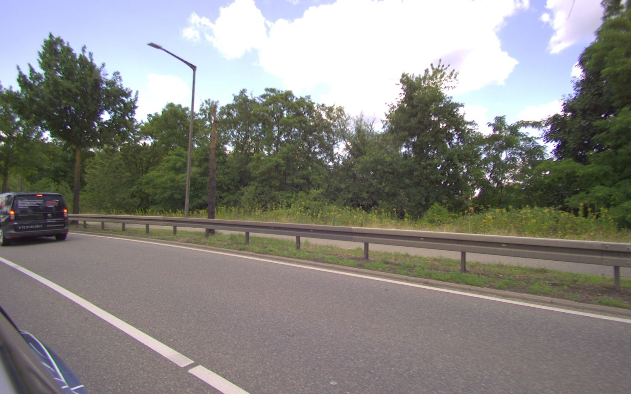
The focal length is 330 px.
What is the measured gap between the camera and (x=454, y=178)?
18.9 metres

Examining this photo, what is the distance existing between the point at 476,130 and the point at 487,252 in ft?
59.7

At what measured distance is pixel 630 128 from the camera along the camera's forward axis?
12391mm

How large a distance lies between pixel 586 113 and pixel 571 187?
4.61m

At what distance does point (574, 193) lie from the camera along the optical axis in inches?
657

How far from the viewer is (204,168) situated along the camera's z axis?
3062 centimetres

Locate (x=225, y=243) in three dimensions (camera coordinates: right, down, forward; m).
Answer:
(-2.59, 1.41, 10.01)

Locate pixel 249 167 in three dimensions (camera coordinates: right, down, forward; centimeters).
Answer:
(-531, -238, 2834)

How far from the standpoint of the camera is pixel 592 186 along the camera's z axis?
1602cm

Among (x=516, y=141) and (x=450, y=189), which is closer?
(x=516, y=141)

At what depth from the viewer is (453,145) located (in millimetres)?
19543

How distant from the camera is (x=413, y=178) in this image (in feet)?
65.1

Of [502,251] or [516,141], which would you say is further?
[516,141]

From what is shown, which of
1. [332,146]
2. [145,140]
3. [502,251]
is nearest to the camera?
[502,251]

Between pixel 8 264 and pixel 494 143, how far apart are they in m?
23.0

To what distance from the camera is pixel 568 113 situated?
55.9 ft

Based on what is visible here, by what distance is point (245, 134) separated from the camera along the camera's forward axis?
107 feet

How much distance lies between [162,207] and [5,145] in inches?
509

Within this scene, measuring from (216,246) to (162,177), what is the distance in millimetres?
23070

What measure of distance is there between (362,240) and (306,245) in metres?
3.29

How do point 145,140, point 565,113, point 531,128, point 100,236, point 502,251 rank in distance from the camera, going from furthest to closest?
point 145,140 > point 531,128 > point 565,113 > point 100,236 > point 502,251

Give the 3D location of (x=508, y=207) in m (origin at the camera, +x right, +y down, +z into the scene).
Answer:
(10.60, 0.62, 17.55)

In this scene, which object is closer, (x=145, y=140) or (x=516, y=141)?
(x=516, y=141)
